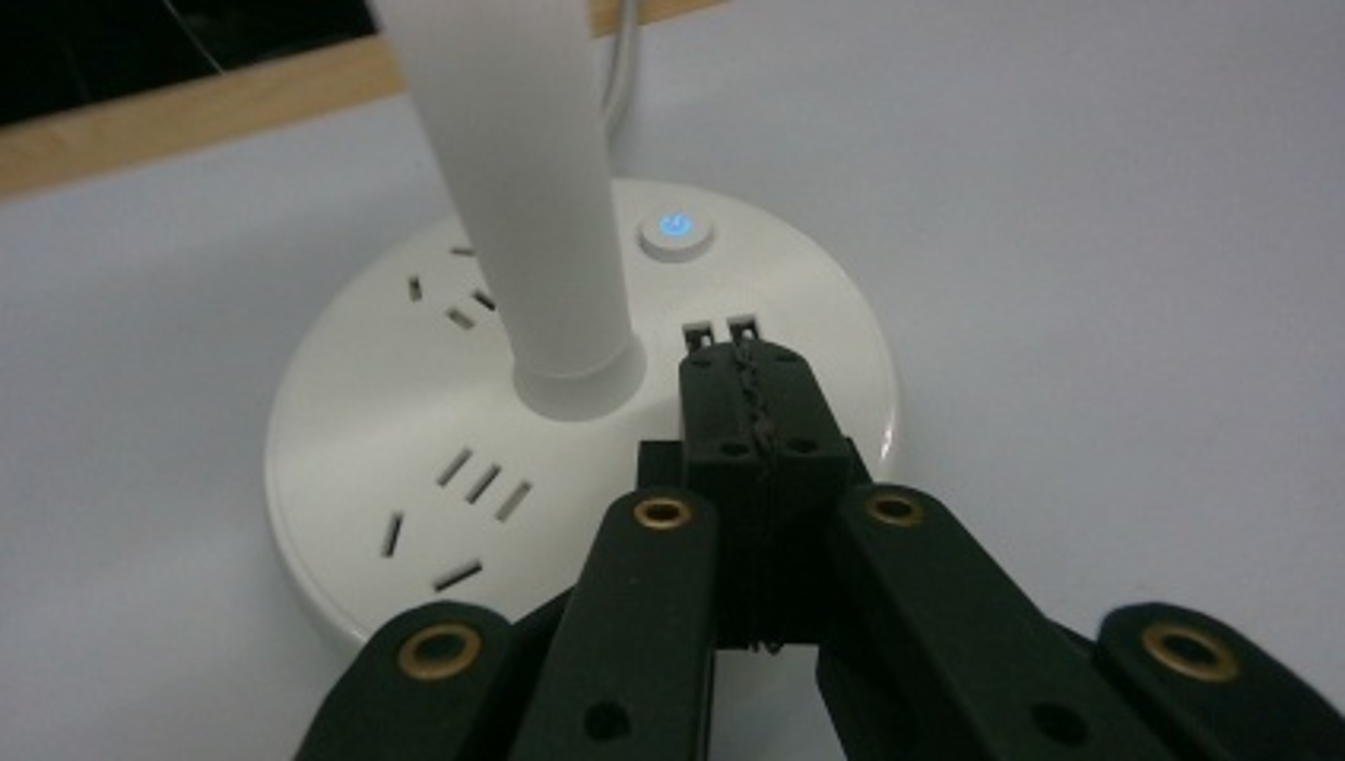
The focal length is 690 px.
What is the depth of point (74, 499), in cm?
15.1
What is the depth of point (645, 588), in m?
0.062
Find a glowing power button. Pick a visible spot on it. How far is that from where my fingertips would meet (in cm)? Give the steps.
Where the fingertips would meet: pixel (731, 426), depth ≈ 11.4 cm
Glowing power button: pixel (674, 229), depth ≈ 14.5 cm
Ahead = object depth − fingertip depth = 14.5 − 11.4 = 3.1 cm
Right of the fingertips ≈ -0.9 cm
Down from the fingertips ≈ -3.9 cm
Distance = √(ahead² + right² + down²) = √(3.1² + (-0.9)² + (-3.9)²) = 5.1 cm
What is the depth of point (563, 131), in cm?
8.1
